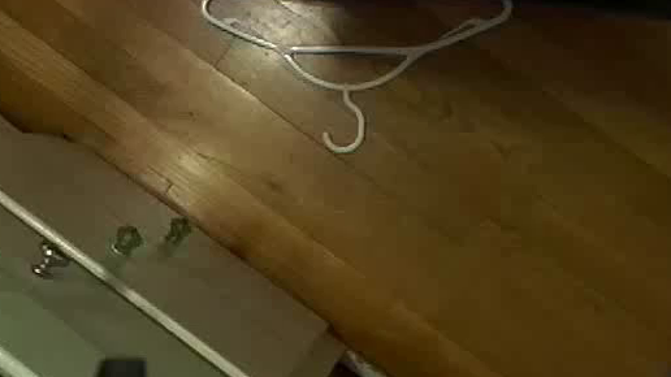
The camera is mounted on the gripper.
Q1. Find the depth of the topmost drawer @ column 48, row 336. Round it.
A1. ~68 centimeters

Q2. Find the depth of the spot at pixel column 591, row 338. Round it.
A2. ~134 centimeters

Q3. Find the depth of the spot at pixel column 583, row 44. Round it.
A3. ~133 centimeters

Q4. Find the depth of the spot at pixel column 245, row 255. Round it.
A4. ~139 centimeters

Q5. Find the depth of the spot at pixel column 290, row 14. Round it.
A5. ~138 centimeters

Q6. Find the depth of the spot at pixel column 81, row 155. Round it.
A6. ~133 centimeters

